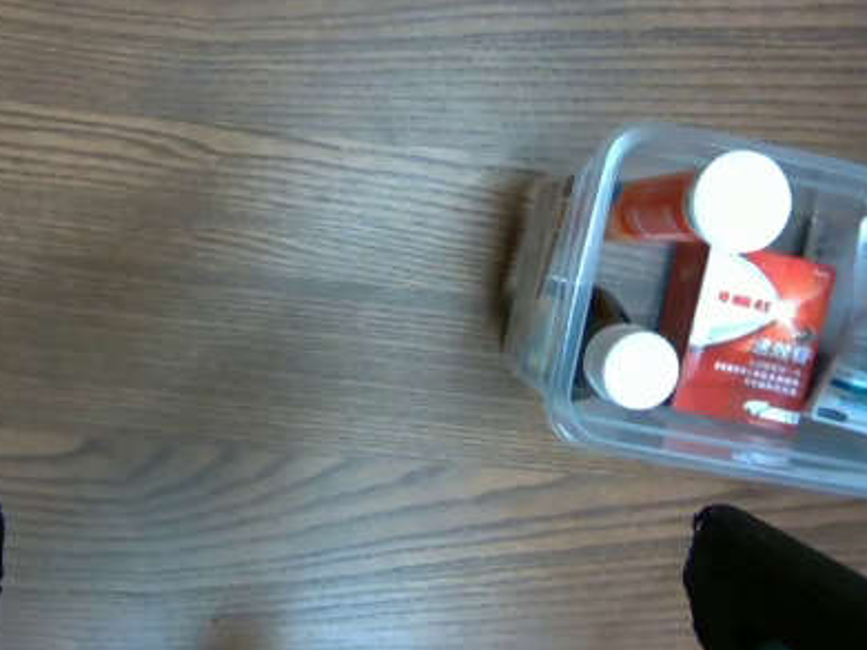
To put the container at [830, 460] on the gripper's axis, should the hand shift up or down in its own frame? down
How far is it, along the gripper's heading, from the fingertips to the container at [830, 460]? ~18.9 centimeters
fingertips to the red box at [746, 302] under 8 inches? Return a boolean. false
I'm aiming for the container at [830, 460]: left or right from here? right
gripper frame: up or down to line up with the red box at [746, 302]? down
